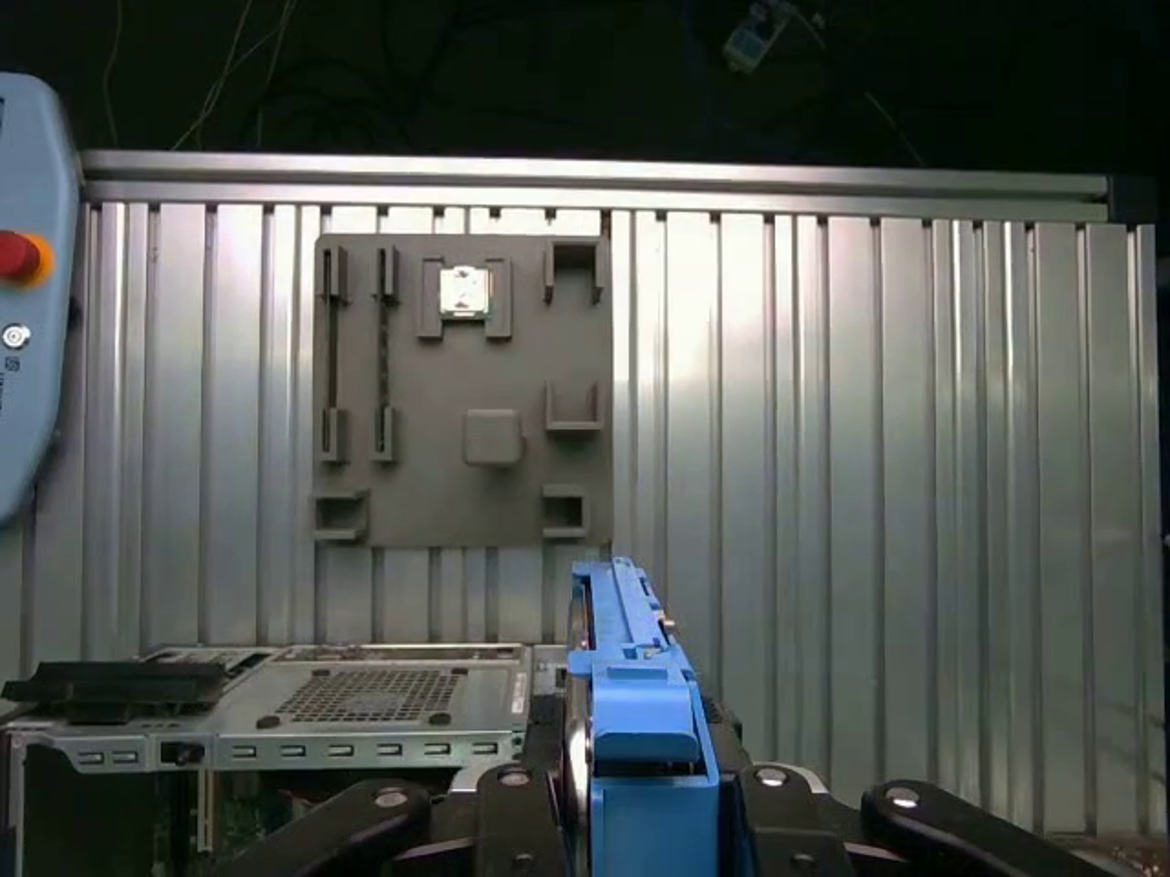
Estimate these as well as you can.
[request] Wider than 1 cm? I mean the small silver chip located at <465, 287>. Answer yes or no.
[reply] yes
